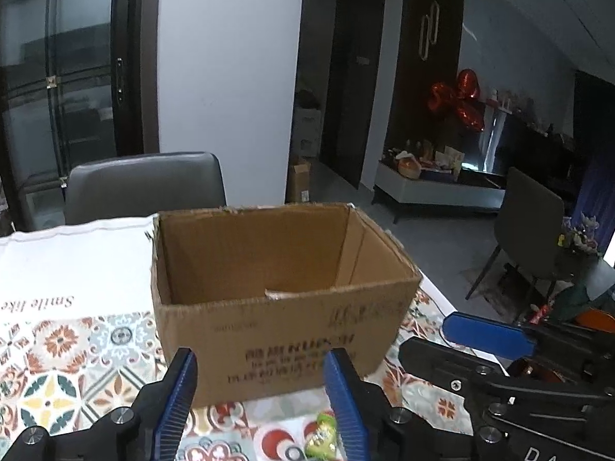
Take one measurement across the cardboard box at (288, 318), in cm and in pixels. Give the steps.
Actual size ≈ 20.2 cm
Edges: (282, 206), (292, 391)
Size in pixels = √((292 - 282)² + (391 - 206)²) = 185 px
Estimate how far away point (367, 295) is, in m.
0.250
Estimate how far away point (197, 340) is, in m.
0.235
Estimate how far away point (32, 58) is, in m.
0.881
